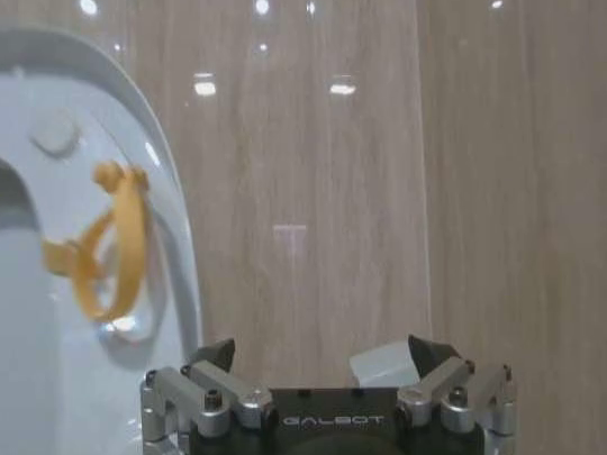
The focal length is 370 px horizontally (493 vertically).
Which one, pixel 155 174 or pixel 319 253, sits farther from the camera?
pixel 319 253

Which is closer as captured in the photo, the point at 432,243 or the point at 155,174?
the point at 155,174

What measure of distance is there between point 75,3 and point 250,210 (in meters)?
0.411

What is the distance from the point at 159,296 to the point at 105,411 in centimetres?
7.5

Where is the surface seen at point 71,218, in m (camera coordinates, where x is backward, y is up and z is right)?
(-0.310, 0.006, -0.195)

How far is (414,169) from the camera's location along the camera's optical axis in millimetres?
664

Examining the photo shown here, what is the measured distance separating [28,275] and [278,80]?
0.445 meters

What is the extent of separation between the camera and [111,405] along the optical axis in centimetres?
27.5

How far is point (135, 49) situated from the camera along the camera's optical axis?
0.656 meters

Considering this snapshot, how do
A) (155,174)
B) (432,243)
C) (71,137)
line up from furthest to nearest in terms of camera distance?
(432,243), (71,137), (155,174)

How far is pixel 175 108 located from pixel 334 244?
33.4cm

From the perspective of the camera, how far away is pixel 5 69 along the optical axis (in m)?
0.362

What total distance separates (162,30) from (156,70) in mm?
54

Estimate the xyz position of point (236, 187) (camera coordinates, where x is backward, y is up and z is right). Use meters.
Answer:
(-0.652, 0.054, -0.119)

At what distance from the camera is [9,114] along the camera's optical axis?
0.347m

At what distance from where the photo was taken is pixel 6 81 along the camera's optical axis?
1.175 ft

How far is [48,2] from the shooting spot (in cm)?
65.6

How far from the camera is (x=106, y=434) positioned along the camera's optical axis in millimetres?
269

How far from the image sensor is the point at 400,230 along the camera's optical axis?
65.9 cm

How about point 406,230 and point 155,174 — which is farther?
point 406,230

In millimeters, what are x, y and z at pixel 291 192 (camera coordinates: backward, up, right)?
(-656, 47, -22)

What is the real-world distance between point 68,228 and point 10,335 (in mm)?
105

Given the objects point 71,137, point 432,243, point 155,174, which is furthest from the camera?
point 432,243
